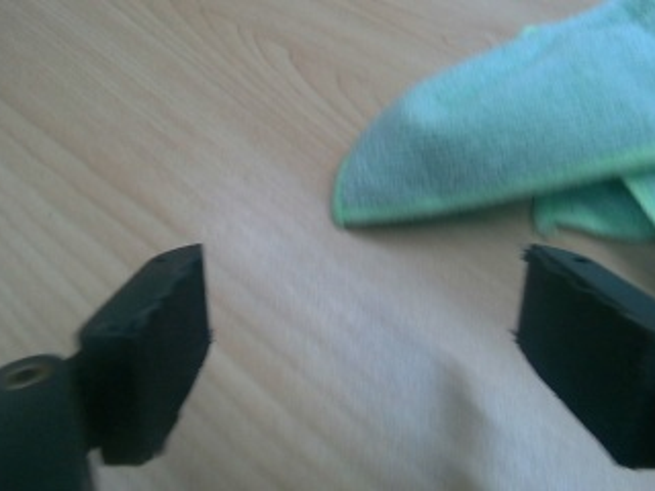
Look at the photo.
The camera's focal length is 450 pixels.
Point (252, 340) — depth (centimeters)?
14.7 centimeters from the camera.
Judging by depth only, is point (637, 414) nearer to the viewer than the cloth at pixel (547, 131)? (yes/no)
yes
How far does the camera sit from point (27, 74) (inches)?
8.6 inches, roughly.
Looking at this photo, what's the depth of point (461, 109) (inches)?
Roughly 5.8 inches from the viewpoint.
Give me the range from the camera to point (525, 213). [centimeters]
I'd say 16.4 centimeters.
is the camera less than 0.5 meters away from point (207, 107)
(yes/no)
yes
